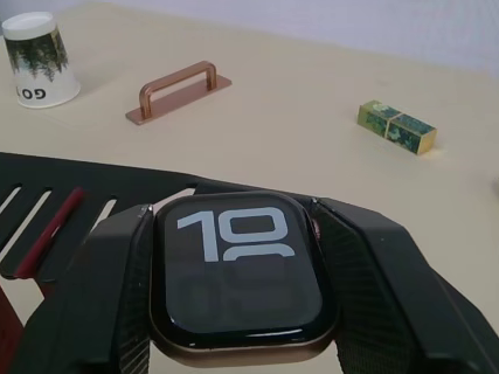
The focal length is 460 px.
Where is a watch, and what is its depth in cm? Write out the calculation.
Pixel: (241, 293)
Edge pixels: (150, 283), (325, 273)
Size in pixels = √((325 − 150)² + (283 − 273)²) = 175 px
True size ≈ 3.2 cm
Distance = focal length × true size ÷ size in pixels = 460 × 3.2 ÷ 175 = 8.4 cm
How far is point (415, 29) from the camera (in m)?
0.677
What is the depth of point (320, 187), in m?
0.382
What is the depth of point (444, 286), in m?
0.065
